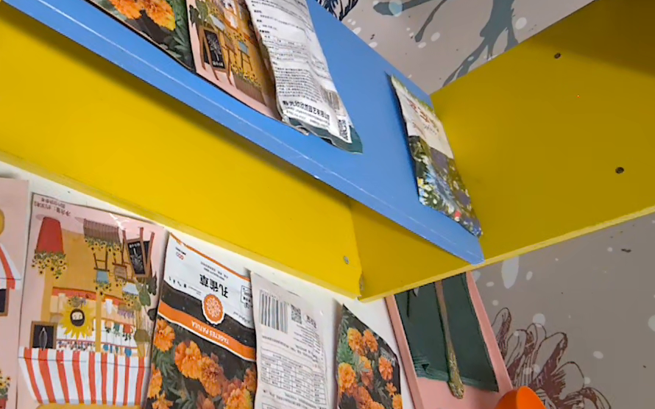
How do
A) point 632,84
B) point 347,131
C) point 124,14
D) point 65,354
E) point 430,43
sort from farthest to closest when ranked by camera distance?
point 430,43 > point 632,84 > point 347,131 > point 65,354 > point 124,14

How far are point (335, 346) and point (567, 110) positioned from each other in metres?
0.310

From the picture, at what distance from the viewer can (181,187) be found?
1.418 feet

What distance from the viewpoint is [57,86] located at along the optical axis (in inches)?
13.86

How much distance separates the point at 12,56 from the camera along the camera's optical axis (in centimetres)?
32.5

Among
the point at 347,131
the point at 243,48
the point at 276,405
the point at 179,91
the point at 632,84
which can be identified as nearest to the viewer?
the point at 179,91

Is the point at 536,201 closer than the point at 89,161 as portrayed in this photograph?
No

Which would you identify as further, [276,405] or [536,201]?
[536,201]

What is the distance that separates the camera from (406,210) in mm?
461

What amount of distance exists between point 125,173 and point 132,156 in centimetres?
1.9

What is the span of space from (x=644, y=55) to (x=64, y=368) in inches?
21.27

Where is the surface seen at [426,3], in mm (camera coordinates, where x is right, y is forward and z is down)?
(129, 740, -266)

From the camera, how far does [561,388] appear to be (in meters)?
0.885

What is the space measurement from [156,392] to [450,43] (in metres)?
0.654

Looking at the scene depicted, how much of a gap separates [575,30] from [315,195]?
11.75 inches

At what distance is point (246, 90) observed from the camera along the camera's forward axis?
32.0cm

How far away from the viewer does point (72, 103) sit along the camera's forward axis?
1.183 ft

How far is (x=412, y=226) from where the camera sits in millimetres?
472

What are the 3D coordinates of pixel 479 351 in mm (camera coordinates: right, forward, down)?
(197, 814, 190)

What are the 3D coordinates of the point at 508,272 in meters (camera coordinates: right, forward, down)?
(0.287, 0.984, 0.102)

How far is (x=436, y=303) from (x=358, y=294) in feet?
0.649

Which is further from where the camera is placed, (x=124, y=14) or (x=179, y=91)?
(x=179, y=91)

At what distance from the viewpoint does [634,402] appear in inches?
32.73
